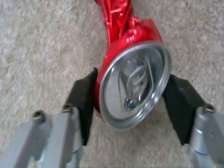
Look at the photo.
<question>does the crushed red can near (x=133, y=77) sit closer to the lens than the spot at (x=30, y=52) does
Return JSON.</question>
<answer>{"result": true}</answer>
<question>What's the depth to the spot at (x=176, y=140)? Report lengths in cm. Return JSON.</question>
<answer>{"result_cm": 12.0}</answer>
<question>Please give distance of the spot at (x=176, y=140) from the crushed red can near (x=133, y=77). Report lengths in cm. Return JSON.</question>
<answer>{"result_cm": 6.2}</answer>
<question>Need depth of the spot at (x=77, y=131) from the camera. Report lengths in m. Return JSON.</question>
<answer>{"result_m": 0.078}</answer>
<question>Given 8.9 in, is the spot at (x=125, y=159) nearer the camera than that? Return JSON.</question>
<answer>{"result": true}</answer>
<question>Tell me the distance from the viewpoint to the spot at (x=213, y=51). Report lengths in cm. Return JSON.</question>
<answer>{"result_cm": 12.3}</answer>
